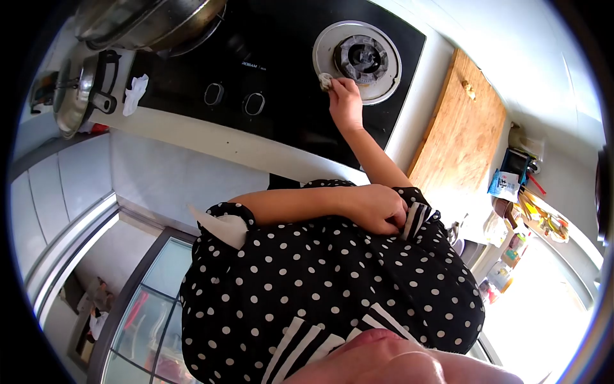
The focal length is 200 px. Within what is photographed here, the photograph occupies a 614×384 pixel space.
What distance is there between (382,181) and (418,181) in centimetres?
19.5

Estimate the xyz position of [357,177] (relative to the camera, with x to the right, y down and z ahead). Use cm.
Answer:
(11.7, -4.6, 48.8)

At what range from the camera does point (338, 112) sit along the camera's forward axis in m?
0.357

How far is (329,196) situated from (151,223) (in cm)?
173.8

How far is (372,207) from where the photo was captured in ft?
0.814

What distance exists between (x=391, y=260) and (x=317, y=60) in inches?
16.13

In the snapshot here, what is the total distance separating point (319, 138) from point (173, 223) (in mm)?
1324

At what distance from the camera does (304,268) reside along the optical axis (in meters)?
0.211

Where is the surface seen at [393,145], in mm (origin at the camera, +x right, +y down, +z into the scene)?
(209, -127, 454)

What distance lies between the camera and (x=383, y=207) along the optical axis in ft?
0.817

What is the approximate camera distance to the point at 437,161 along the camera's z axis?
1.507ft

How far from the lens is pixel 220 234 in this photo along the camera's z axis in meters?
0.233

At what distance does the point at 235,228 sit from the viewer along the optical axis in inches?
9.60

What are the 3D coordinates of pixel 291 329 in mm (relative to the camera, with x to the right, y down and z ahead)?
(-17, 120, 145)

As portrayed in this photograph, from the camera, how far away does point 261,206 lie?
0.889 ft

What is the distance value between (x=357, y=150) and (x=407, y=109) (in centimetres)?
21.3

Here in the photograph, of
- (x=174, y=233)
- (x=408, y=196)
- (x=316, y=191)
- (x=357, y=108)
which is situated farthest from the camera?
(x=174, y=233)

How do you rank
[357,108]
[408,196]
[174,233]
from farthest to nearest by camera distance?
[174,233] → [357,108] → [408,196]

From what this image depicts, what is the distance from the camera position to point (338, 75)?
377 mm

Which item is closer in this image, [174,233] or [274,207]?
[274,207]

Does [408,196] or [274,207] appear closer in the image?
[274,207]

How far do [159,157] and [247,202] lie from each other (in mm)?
1383
